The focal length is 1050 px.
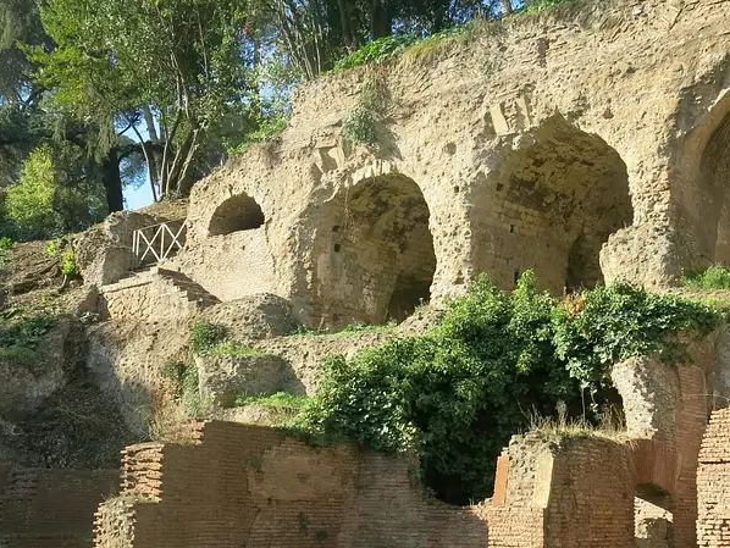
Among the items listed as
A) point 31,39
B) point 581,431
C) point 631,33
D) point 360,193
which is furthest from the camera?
point 31,39

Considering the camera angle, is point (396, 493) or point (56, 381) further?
point (56, 381)

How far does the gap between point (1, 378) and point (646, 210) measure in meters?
12.7

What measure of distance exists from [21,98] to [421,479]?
30.8 meters

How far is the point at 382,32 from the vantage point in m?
26.1

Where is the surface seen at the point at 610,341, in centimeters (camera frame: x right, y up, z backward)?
(300, -82, -1260)

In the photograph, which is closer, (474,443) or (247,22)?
(474,443)

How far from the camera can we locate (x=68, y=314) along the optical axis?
2334 centimetres

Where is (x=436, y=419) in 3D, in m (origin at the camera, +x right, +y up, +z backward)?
(0.89, -1.81, -12.93)

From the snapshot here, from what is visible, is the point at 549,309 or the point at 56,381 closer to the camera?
the point at 549,309

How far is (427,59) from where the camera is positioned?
19769 mm

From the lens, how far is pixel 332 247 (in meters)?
21.3

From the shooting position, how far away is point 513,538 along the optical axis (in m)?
10.1

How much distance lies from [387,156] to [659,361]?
902 centimetres

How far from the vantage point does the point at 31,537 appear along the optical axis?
1359cm

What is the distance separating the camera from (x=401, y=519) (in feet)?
40.2

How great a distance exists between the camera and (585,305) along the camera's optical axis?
43.1ft

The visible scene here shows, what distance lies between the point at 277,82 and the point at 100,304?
772 cm

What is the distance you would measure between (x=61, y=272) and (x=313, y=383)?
38.6ft

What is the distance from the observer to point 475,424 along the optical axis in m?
13.3

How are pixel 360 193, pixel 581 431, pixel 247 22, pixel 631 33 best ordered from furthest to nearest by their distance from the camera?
1. pixel 247 22
2. pixel 360 193
3. pixel 631 33
4. pixel 581 431

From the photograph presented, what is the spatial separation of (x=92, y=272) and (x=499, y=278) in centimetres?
1051

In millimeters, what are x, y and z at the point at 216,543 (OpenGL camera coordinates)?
(-1607, -2927, -11346)
